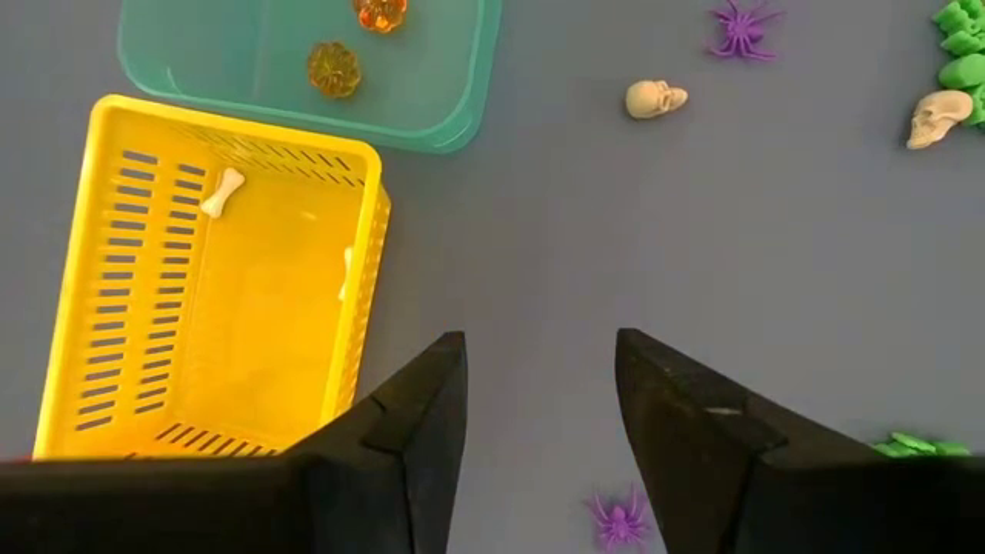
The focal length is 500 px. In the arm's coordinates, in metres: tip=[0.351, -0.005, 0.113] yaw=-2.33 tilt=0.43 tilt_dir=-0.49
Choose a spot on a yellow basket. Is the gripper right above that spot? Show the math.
Yellow basket: pixel (210, 325)
Going straight down, the gripper lands at: (544, 329)
Offset right in the image ~ -0.161 m
Offset up in the image ~ 0.001 m
Image right, in the arm's axes = (cos(yaw), sin(yaw)) = (cos(-2.33), sin(-2.33)) = (-0.688, -0.725)
Image up, in the arm's axes = (-sin(yaw), cos(yaw)) = (0.725, -0.688)
Move = offset right * image right + offset up * image up = -0.161 * (-0.688, -0.725) + 0.001 * (0.725, -0.688) = (0.111, 0.116) m
Target = tip + move = (0.351, -0.005) + (0.111, 0.116) = (0.462, 0.111) m
Distance to move = sqrt(0.111**2 + 0.116**2) = 0.161 m
Lined up (within 0.02 m)? 0.161 >= 0.02, so no
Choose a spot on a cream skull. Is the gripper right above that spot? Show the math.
Cream skull: pixel (942, 110)
Going straight down, the gripper lands at: (544, 329)
Offset right in the image ~ 0.154 m
Offset up in the image ~ 0.087 m
Image right, in the arm's axes = (cos(yaw), sin(yaw)) = (cos(-2.33), sin(-2.33)) = (-0.688, -0.725)
Image up, in the arm's axes = (-sin(yaw), cos(yaw)) = (0.725, -0.688)
Move = offset right * image right + offset up * image up = 0.154 * (-0.688, -0.725) + 0.087 * (0.725, -0.688) = (-0.043, -0.172) m
Target = tip + move = (0.351, -0.005) + (-0.043, -0.172) = (0.308, -0.177) m
Distance to move = sqrt((-0.043)**2 + (-0.172)**2) = 0.177 m
Lined up (within 0.02 m)? 0.177 >= 0.02, so no
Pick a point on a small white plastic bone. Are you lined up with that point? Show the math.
Small white plastic bone: pixel (234, 179)
Going straight down, the gripper lands at: (544, 329)
Offset right in the image ~ -0.143 m
Offset up in the image ~ 0.070 m
Image right, in the arm's axes = (cos(yaw), sin(yaw)) = (cos(-2.33), sin(-2.33)) = (-0.688, -0.725)
Image up, in the arm's axes = (-sin(yaw), cos(yaw)) = (0.725, -0.688)
Move = offset right * image right + offset up * image up = -0.143 * (-0.688, -0.725) + 0.070 * (0.725, -0.688) = (0.149, 0.056) m
Target = tip + move = (0.351, -0.005) + (0.149, 0.056) = (0.500, 0.051) m
Distance to move = sqrt(0.149**2 + 0.056**2) = 0.159 m
Lined up (within 0.02 m)? 0.159 >= 0.02, so no
